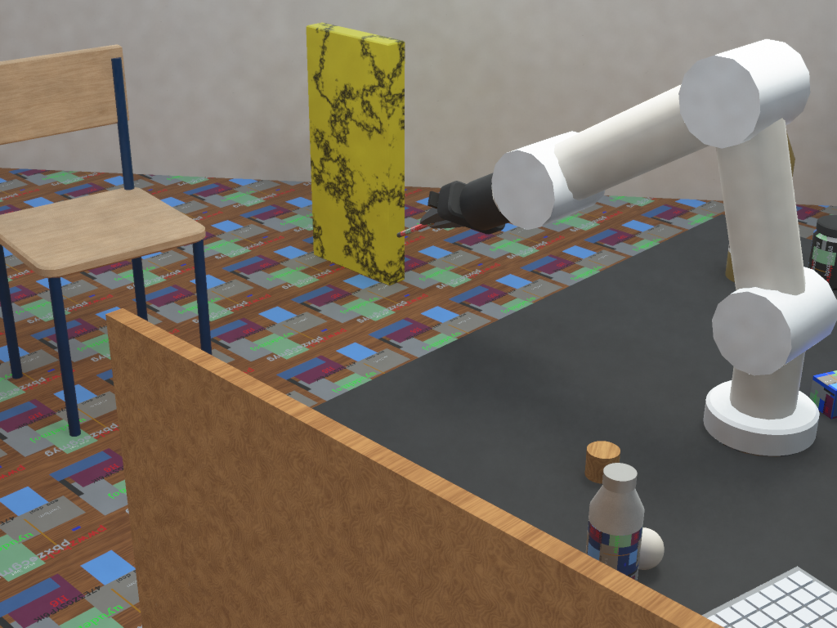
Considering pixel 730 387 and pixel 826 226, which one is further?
pixel 826 226

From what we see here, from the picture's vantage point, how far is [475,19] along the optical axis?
4384mm

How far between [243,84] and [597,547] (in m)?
3.764

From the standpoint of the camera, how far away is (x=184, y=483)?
1178 millimetres

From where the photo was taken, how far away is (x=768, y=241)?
1.272 metres

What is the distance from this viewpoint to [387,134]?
361.5 cm

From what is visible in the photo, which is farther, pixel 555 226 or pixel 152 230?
pixel 555 226

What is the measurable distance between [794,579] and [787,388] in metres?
0.276

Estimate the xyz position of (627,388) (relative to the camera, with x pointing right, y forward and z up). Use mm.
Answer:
(257, 1476, -92)

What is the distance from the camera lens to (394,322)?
3.590 m

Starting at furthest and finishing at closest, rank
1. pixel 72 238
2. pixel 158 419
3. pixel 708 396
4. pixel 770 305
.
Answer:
pixel 72 238 → pixel 708 396 → pixel 770 305 → pixel 158 419

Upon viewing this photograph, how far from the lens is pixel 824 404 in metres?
1.418

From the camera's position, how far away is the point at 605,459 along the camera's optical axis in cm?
127.3

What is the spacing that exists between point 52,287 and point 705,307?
1.692m

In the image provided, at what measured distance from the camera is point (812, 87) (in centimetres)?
434.5

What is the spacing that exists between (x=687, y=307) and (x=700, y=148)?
42.4cm

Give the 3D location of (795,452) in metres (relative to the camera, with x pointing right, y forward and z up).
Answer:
(0.420, 1.336, -0.154)

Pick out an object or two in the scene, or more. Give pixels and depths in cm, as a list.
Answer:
- bottle [616,521]: 107.0 cm
